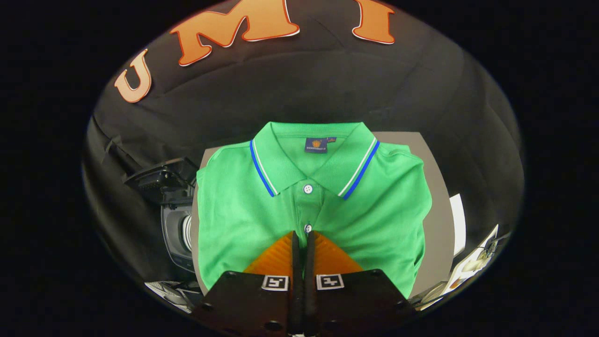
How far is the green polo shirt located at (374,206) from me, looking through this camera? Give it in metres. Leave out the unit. 0.134
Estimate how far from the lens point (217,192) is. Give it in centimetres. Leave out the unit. 15.9
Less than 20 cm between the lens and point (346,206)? Yes.
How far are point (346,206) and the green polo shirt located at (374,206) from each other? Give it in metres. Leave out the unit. 0.029
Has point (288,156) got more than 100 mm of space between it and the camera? Yes.
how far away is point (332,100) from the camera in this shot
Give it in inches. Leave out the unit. 19.9
